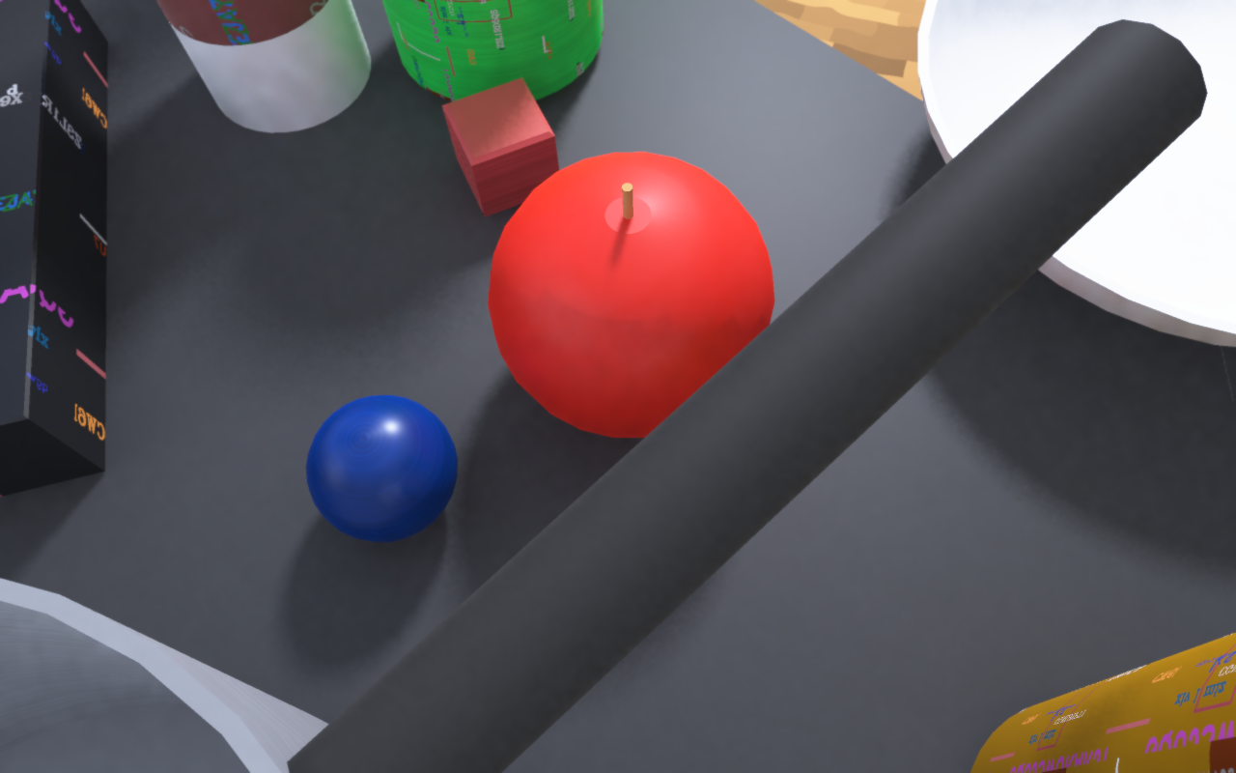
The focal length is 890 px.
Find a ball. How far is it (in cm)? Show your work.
Pixel: (381, 468)
Opposite edges: (306, 468), (457, 468)
Apparent size = 457 - 306 = 151 px
Actual size ≈ 3.8 cm
Distance from the camera = focal length · actual size / apparent size = 890 · 3.8 / 151 = 22.4 cm
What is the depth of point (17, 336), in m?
0.24
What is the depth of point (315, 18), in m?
0.30
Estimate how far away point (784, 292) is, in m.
0.29
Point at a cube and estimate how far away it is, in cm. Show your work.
Pixel: (502, 144)
Opposite edges: (458, 163), (551, 128)
Apparent size = √((551 - 458)² + (163 - 128)²) = 99 px
Actual size ≈ 3.2 cm
Distance from the camera = focal length · actual size / apparent size = 890 · 3.2 / 99 = 28.8 cm
